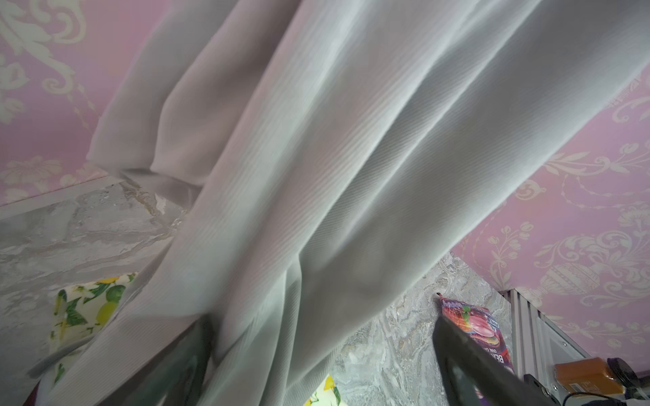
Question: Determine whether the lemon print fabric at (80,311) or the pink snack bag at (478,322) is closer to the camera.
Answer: The lemon print fabric.

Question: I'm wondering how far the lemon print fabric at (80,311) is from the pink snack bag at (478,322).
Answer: 58.0 centimetres.

